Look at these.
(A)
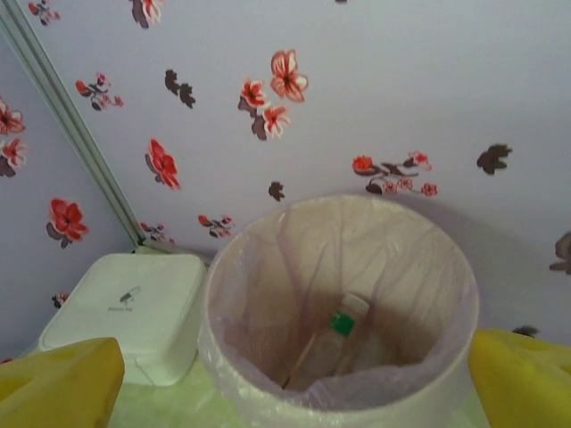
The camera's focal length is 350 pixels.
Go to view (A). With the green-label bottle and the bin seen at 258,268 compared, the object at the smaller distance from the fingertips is the bin.
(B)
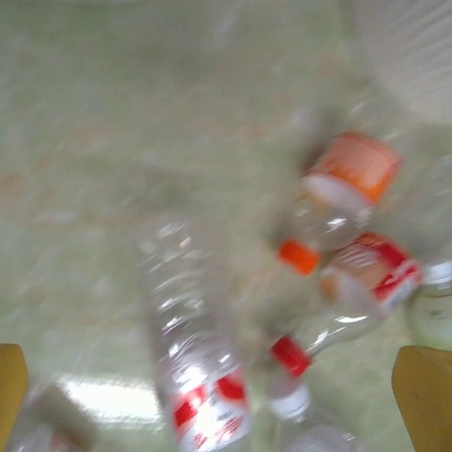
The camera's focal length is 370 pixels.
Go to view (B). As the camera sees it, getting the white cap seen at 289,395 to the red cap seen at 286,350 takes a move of 0 centimetres left, 3 centimetres up and 1 centimetre forward.
